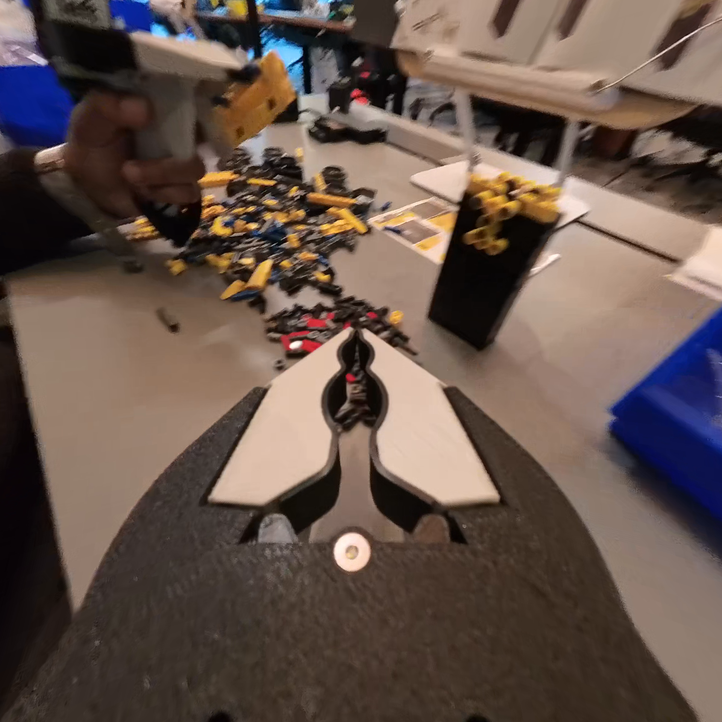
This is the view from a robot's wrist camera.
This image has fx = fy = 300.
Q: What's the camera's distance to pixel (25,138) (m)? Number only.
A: 0.377
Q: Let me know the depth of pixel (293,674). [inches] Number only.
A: 1.6
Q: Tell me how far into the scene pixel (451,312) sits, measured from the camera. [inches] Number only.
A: 9.6
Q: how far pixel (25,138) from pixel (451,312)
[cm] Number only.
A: 56.1
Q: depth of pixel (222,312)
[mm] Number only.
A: 253
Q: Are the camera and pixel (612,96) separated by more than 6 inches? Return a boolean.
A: true
